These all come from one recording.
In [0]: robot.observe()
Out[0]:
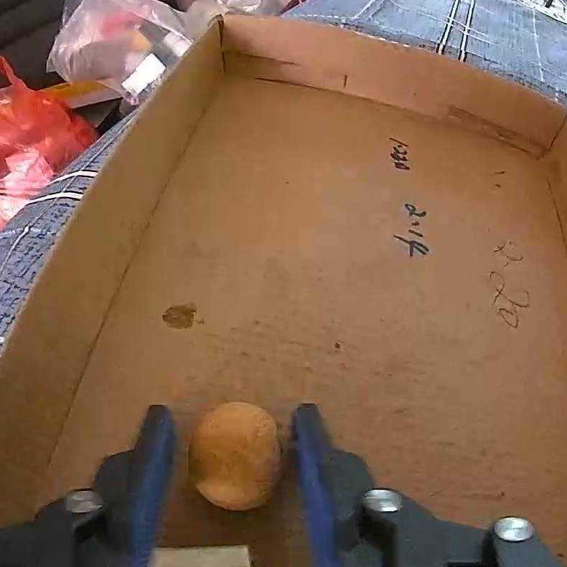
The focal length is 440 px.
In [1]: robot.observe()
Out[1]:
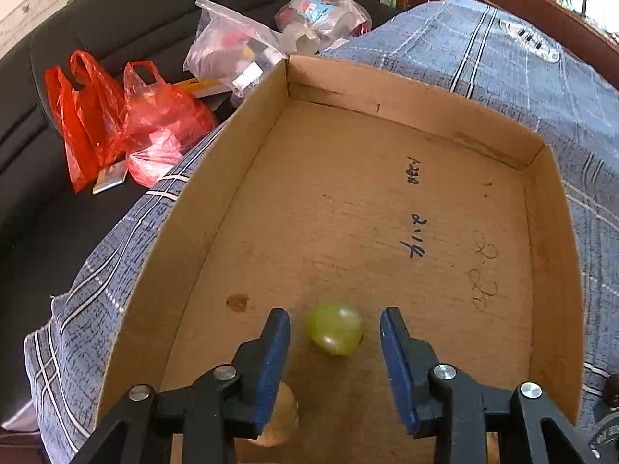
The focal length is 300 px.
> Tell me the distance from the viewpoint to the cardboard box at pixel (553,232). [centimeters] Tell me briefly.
The depth is 15.5 cm.
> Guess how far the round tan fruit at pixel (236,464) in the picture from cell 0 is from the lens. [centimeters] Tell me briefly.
Around 10.3 cm.
